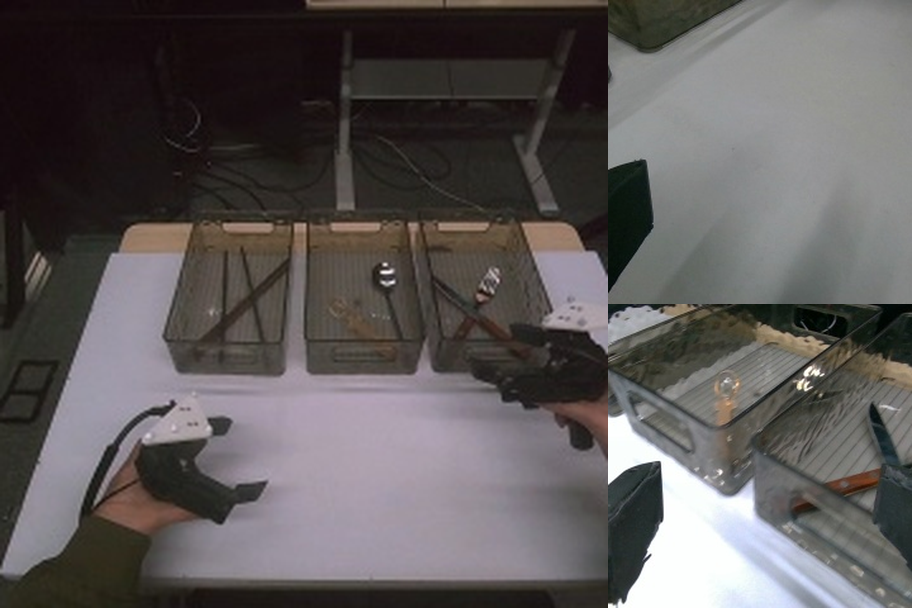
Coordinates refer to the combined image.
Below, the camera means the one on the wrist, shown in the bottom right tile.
Q: distance between the spot at <664, 558> and the spot at <770, 370>?
A) 11in B) 5in
A

i need the depth for the knife at <879, 438>
A) 10in B) 5in
A

How far apart, point to point, are the spot at <767, 440> and the knife at <879, 438>?
A) 10in B) 3in C) 1in D) 5in
D

Depth to the spot at <767, 440>, please.
A) 4in B) 7in
B

Is distance camera to the spot at <903, 535> smaller than 1in?
A) No B) Yes
A

Tell me how far into the scene the spot at <817, 372> sits, measured from the camera.
A) 5in B) 10in
B

What's the length of the vector from the spot at <817, 372> to the spot at <618, 558>?
A) 4in B) 9in C) 2in
B

Depth of the spot at <720, 336> from the viewer?
A) 35in B) 56in C) 22in D) 14in
D

